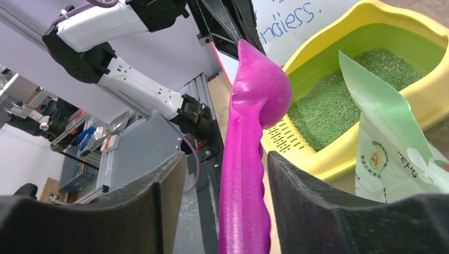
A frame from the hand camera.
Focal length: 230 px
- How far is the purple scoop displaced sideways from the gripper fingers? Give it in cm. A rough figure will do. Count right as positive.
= 2
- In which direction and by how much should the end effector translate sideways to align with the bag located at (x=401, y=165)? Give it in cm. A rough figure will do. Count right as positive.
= 18
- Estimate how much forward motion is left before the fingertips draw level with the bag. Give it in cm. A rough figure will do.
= 4
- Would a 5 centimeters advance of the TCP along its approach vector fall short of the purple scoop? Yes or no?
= no
